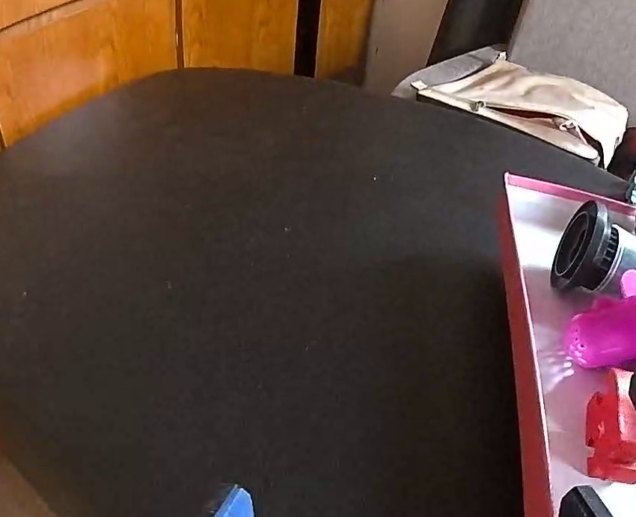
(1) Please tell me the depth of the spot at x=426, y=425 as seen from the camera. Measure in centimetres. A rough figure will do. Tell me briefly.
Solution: Roughly 20 cm.
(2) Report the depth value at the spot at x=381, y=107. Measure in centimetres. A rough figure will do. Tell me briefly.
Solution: I'd estimate 54 cm.
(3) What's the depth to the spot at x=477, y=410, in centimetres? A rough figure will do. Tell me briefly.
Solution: The depth is 21 cm.
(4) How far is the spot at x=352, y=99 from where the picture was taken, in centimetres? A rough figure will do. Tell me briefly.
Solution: That's 56 cm.
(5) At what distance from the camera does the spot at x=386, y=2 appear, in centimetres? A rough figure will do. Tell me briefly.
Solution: Looks like 130 cm.
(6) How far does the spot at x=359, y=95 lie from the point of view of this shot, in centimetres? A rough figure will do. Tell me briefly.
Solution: Roughly 58 cm.
